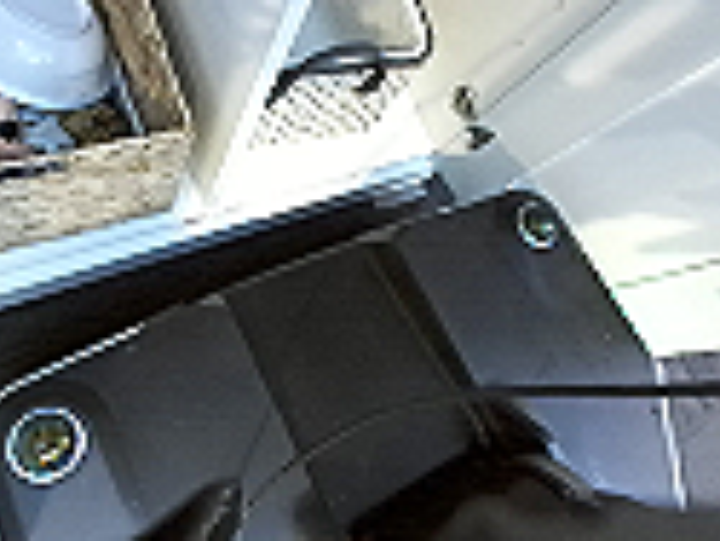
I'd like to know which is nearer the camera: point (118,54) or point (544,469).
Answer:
point (544,469)
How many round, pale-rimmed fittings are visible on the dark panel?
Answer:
Two fittings
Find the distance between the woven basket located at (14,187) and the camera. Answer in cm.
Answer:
42.1 centimetres
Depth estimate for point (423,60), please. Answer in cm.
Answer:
66.8 centimetres
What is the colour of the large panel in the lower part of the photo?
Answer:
The large panel is dark grey to black.
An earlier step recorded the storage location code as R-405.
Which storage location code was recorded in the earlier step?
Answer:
Code R-405
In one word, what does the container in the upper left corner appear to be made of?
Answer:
Wicker
